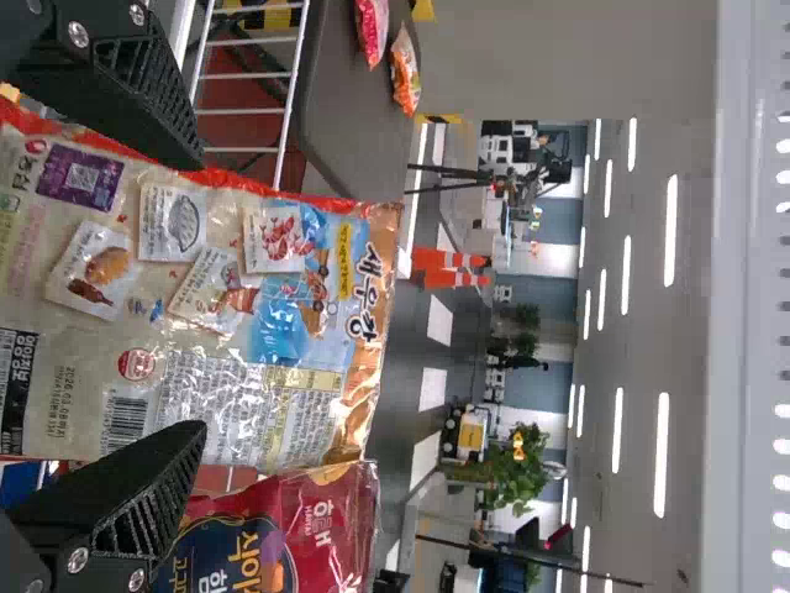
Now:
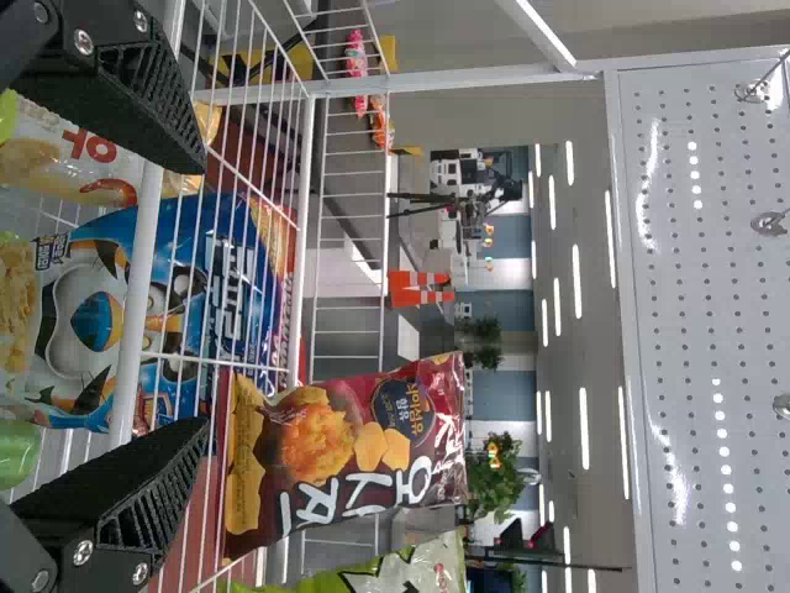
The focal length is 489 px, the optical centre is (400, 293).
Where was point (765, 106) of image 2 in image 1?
out of view
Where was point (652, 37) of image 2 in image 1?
out of view
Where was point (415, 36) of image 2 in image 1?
out of view
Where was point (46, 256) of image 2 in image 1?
out of view
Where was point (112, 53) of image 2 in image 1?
on the gripper
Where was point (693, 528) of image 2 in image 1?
out of view
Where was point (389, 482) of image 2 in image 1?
out of view
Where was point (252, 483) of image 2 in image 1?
out of view
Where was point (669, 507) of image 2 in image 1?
out of view
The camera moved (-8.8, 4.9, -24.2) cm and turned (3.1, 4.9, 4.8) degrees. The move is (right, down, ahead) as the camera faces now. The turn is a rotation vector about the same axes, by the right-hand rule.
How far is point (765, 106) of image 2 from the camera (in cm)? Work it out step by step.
Match in image 1: out of view, so can't triangulate
Depth ≈ 49.0 cm
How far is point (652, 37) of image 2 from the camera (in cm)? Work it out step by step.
Match in image 1: out of view, so can't triangulate
Depth ≈ 183.5 cm
